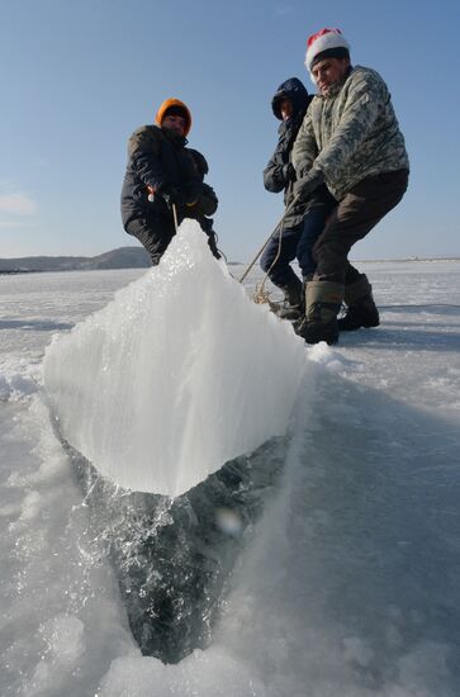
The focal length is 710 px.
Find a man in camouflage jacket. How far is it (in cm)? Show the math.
Location: (349, 174)
Endpoints: (333, 341), (341, 34)
Size in pixels = √((341 − 333)² + (341 − 34)²) = 307 px
Physical size ≈ 163.7 cm
Depth = focal length × physical size ÷ size in pixels = 710 × 163.7 ÷ 307 = 378.6 cm
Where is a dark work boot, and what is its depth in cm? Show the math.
Location: (321, 312)
Endpoints: (316, 342), (327, 281)
Size in pixels = √((327 − 316)² + (342 − 281)²) = 62 px
Physical size ≈ 33.4 cm
Depth = focal length × physical size ÷ size in pixels = 710 × 33.4 ÷ 62 = 382.5 cm
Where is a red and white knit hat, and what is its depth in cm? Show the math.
Location: (326, 46)
Endpoints: (306, 56), (345, 38)
Size in pixels = √((345 − 306)² + (56 − 38)²) = 43 px
Physical size ≈ 22.6 cm
Depth = focal length × physical size ÷ size in pixels = 710 × 22.6 ÷ 43 = 373.2 cm
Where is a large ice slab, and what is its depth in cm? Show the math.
Location: (174, 373)
Endpoints: (72, 444), (268, 309)
Size in pixels = √((268 − 72)² + (444 − 309)²) = 238 px
Physical size ≈ 70.4 cm
Depth = focal length × physical size ÷ size in pixels = 710 × 70.4 ÷ 238 = 210.0 cm
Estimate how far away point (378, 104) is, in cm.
363.2
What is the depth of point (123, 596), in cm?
192.6
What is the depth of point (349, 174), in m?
3.783
